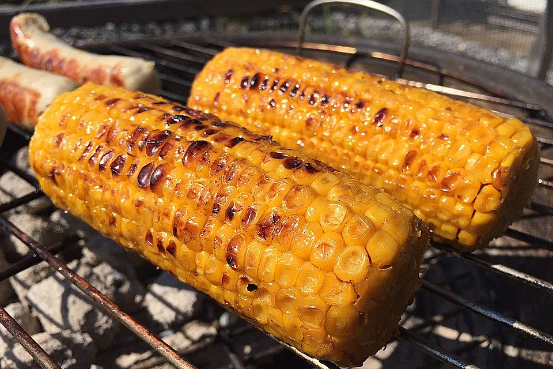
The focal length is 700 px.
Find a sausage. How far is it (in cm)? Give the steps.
Pixel: (76, 59)
Edge pixels: (10, 33), (159, 87)
Apparent size = sqrt((159 - 10)**2 + (87 - 33)**2) = 158 px
True size ~ 8.6 cm
Distance = focal length * true size / apparent size = 700 * 8.6 / 158 = 38.1 cm
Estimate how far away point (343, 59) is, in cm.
42.3
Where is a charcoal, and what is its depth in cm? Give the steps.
Pixel: (79, 305)
Edge pixels: (32, 305), (138, 294)
Apparent size = sqrt((138 - 32)**2 + (305 - 294)**2) = 107 px
True size ~ 4.5 cm
Distance = focal length * true size / apparent size = 700 * 4.5 / 107 = 29.4 cm
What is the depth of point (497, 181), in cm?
26.4
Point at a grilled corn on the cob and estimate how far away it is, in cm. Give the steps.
Pixel: (234, 216)
Edge pixels: (41, 121), (407, 302)
Apparent size = sqrt((407 - 41)**2 + (302 - 121)**2) = 408 px
True size ~ 14.1 cm
Distance = focal length * true size / apparent size = 700 * 14.1 / 408 = 24.2 cm
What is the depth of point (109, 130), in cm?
27.8
